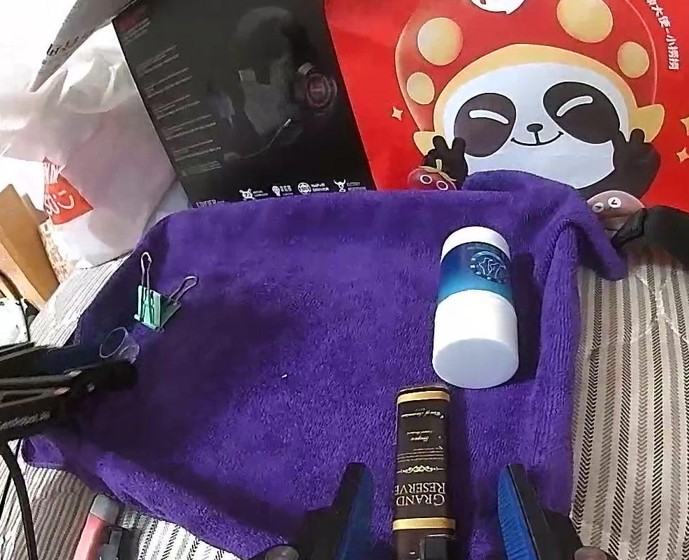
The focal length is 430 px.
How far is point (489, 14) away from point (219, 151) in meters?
0.248

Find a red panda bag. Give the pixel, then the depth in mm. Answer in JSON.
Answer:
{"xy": [525, 46], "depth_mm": 189}

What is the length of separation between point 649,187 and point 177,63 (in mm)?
356

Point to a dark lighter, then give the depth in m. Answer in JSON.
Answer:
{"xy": [425, 493], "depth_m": 0.138}

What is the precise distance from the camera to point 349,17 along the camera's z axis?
22.4cm

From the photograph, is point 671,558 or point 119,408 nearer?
point 671,558

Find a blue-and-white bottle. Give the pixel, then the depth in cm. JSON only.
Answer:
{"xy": [476, 318], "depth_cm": 16.2}

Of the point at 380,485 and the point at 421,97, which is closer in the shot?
the point at 380,485

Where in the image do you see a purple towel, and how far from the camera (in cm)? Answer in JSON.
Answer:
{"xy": [301, 381], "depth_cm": 21.1}

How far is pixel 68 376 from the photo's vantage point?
8.14 inches

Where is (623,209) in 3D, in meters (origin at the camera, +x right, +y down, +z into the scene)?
(0.163, -0.051, 0.217)

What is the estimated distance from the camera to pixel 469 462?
151 millimetres

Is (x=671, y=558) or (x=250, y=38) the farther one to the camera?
(x=250, y=38)

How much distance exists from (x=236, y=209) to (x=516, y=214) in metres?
0.206

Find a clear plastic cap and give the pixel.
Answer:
[118, 343]

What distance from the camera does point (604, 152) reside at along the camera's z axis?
0.670 feet

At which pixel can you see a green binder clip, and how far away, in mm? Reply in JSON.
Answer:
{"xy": [151, 306], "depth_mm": 296}

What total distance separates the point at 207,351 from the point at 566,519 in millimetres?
228

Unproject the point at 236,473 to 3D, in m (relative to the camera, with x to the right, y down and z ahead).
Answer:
(-0.054, 0.087, 0.183)

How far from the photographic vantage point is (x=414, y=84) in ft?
0.772

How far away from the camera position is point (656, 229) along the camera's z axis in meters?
0.192

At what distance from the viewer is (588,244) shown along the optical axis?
0.193 m

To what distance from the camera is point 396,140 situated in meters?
0.265
